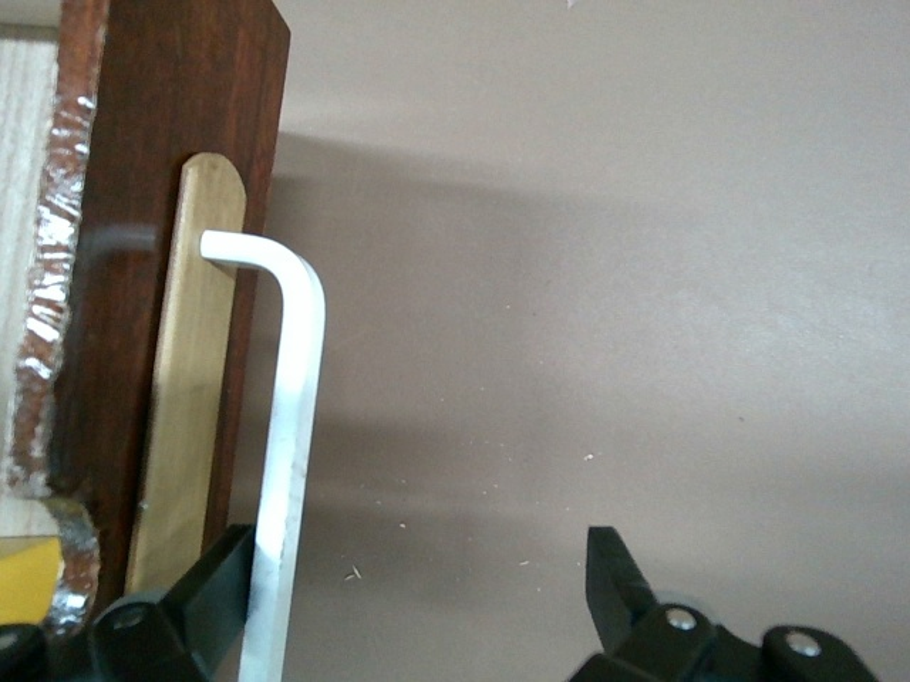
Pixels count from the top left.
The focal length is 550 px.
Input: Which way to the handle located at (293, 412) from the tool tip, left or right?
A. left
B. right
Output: A. left
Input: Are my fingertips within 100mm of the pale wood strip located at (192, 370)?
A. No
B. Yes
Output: B. Yes
